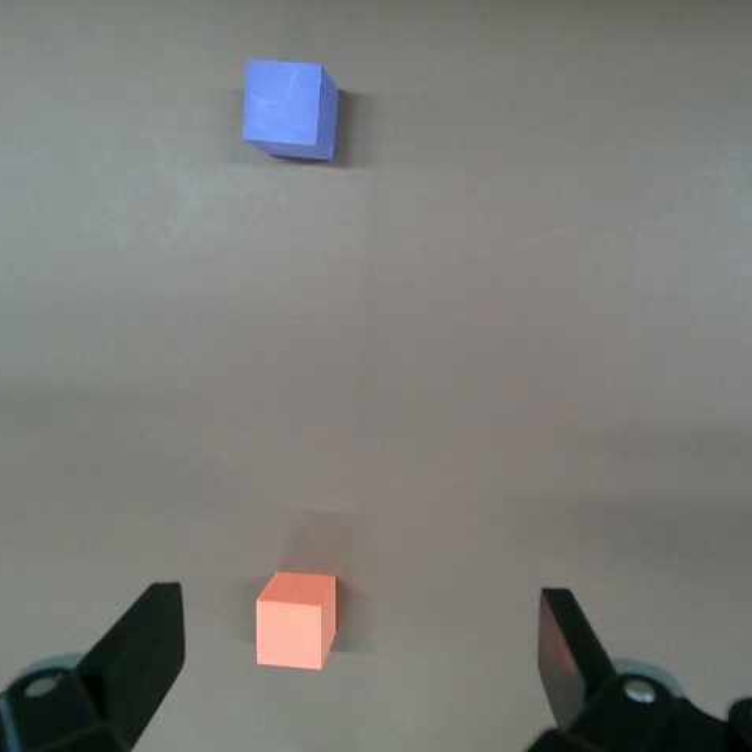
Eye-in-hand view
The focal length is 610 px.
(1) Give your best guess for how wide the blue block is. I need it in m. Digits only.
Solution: 0.073
